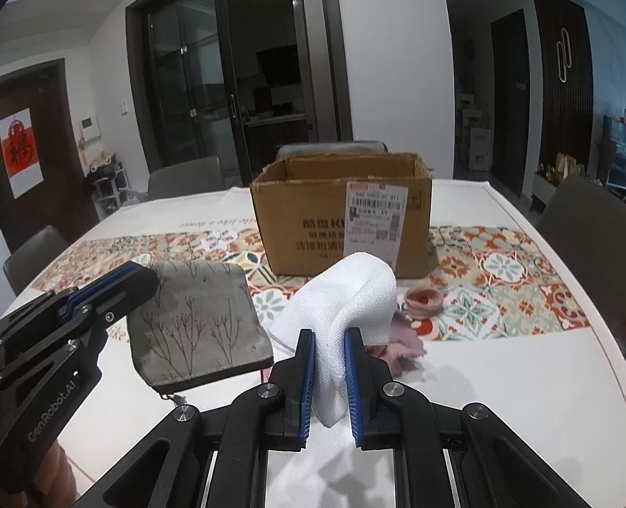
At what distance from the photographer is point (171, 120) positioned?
1691 millimetres

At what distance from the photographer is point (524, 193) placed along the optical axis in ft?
7.05

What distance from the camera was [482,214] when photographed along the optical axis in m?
0.52

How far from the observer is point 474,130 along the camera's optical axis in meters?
2.79

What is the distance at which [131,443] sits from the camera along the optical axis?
7.76 inches

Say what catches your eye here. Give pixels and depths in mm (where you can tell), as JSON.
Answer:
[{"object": "counter", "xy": [482, 381], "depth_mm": 221}, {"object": "small pink hair tie", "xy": [423, 300]}, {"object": "open cardboard box", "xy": [338, 228], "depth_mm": 353}, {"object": "grey pouch", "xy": [198, 314]}, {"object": "folded white cloth", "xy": [351, 300], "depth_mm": 123}]

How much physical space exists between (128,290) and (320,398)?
0.346 feet

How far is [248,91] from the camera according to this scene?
10.856 feet

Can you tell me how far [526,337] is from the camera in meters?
0.25

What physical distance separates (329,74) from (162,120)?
126.6cm

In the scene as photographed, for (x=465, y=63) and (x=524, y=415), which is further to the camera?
(x=465, y=63)

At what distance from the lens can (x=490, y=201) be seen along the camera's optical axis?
1.882 feet

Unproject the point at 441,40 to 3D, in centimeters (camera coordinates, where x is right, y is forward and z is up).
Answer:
(65.4, 102.5, 114.6)

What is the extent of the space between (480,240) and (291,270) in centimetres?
33.6

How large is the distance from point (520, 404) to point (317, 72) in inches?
69.52

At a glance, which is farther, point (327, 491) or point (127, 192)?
point (127, 192)

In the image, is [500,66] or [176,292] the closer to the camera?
[176,292]

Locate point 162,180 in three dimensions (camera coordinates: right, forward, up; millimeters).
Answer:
(-596, 955, 293)
